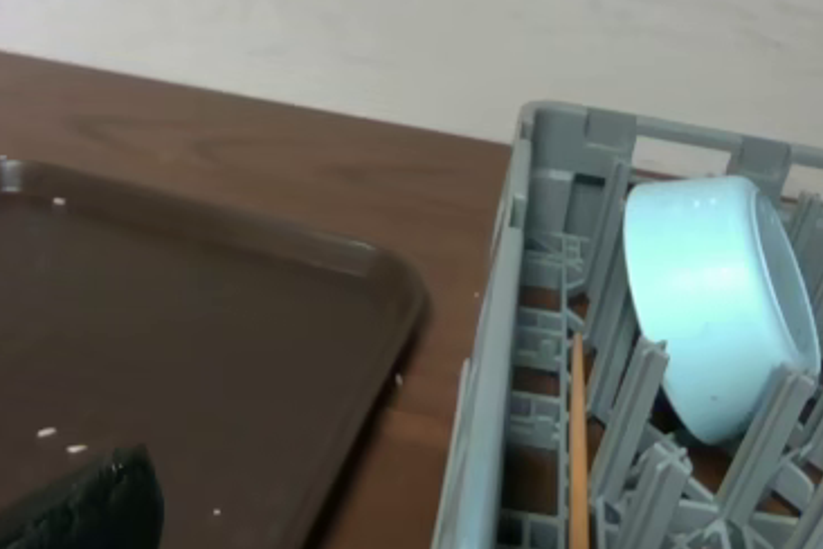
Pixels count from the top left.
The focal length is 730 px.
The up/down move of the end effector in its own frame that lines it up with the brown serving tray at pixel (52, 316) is 11 centimetres down.
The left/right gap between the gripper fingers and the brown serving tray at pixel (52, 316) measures 22 centimetres to the left.
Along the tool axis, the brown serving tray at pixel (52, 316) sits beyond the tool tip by 23 centimetres.
